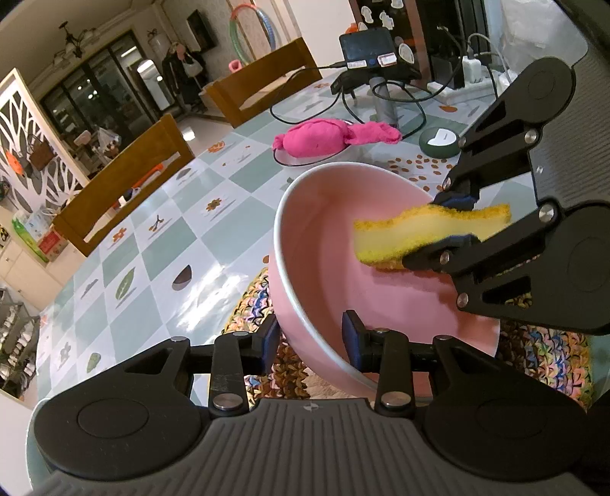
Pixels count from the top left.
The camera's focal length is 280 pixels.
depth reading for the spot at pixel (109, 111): 347.2 cm.
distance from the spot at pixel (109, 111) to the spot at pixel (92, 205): 465.5 cm.
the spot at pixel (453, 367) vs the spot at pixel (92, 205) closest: The spot at pixel (453, 367).
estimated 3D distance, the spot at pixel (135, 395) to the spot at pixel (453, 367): 8.8 cm.
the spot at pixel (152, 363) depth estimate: 7.5 cm.
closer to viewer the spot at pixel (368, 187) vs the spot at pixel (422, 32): The spot at pixel (368, 187).
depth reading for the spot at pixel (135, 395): 5.4 cm.
